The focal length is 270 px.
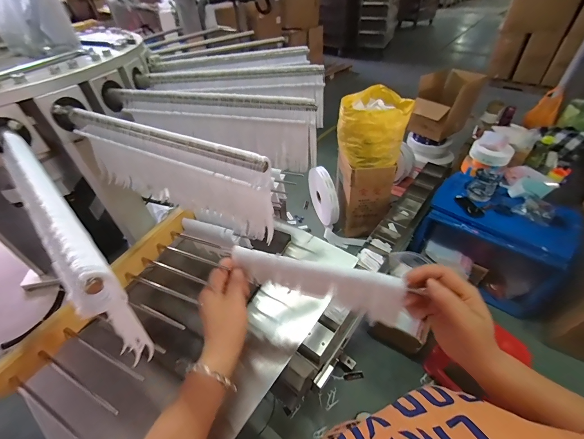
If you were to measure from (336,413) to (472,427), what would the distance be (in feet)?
3.888

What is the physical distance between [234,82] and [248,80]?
19 mm

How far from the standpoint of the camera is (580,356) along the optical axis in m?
1.337

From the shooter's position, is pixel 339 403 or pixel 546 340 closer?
pixel 339 403

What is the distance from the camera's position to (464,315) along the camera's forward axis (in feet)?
0.917

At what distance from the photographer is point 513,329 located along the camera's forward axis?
146.8 cm

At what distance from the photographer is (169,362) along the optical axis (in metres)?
0.389

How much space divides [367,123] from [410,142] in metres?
1.064

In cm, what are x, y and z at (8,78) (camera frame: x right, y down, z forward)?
(-24.6, -12.2, 23.8)

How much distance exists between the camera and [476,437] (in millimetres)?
227

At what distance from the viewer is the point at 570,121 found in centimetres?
169.9

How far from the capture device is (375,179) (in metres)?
1.539

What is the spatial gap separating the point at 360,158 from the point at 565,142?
1.240 metres

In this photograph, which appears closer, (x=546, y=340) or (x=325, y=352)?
(x=325, y=352)

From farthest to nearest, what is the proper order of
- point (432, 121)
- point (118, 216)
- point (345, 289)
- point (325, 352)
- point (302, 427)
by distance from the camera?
point (432, 121) > point (302, 427) > point (325, 352) > point (118, 216) > point (345, 289)

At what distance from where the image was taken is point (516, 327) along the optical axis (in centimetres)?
146.0

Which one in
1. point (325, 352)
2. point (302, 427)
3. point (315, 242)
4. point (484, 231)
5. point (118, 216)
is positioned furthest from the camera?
point (484, 231)

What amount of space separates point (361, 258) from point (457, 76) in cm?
167.6

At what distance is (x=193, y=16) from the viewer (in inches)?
26.16

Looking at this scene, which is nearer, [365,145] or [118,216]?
[118,216]

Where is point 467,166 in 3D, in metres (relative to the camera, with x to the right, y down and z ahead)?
(1.122, -0.342, 1.759)

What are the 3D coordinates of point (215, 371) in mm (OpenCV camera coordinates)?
(-83, 164, 297)

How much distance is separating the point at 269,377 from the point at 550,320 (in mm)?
1675
